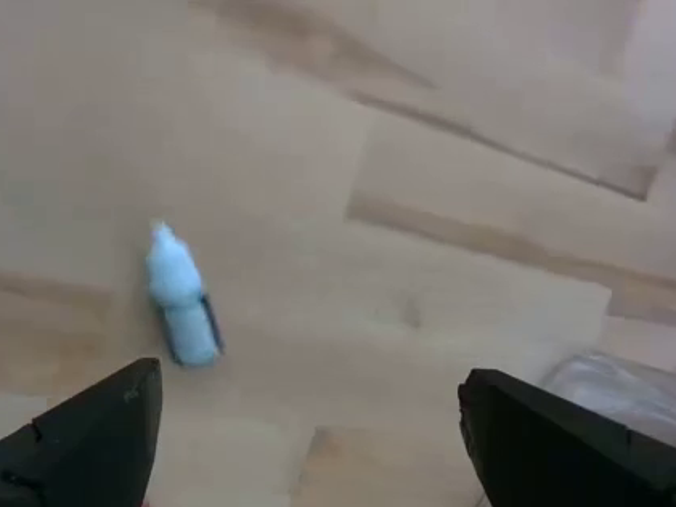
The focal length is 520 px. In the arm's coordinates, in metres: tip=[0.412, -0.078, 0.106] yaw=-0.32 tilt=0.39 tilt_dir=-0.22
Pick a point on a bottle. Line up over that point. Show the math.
Bottle: at (177, 286)
Where the gripper would land: (202, 273)
Offset right in the picture ≈ -0.012 m
Offset up in the picture ≈ 0.000 m
Picture right, in the arm's axes = (cos(yaw), sin(yaw)) = (cos(-0.32), sin(-0.32)) = (0.949, -0.315)
Picture up, in the arm's axes = (-sin(yaw), cos(yaw)) = (0.315, 0.949)
Move = offset right · picture right + offset up · picture up = -0.012 · (0.949, -0.315) + 0.000 · (0.315, 0.949) = (-0.011, 0.004) m
Goal = tip + move = (0.412, -0.078) + (-0.011, 0.004) = (0.401, -0.074) m
Distance to move = √((-0.011)² + 0.004²) = 0.012 m
Already lined up (within 0.02 m)? 0.012 < 0.02, so yes
